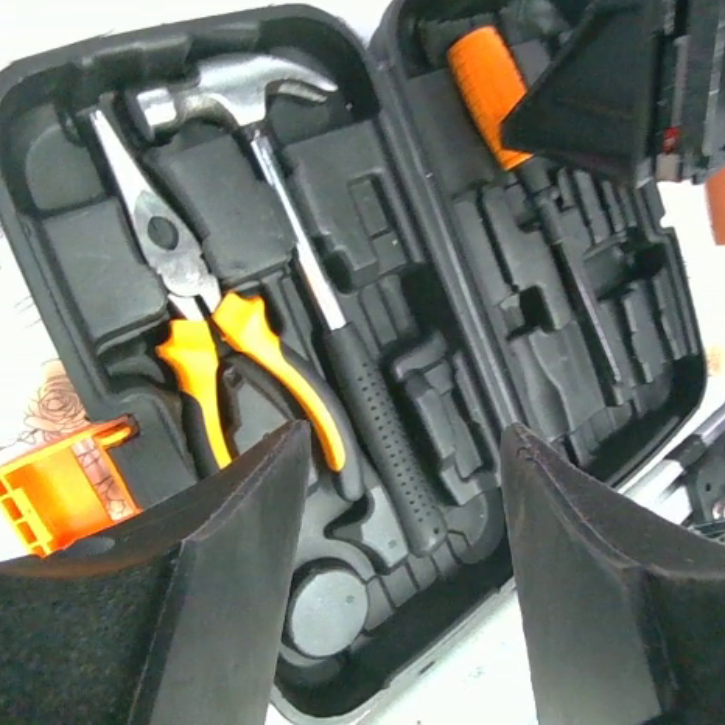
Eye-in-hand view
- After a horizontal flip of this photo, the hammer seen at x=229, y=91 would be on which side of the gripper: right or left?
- right
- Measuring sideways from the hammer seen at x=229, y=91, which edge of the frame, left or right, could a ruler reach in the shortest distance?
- left
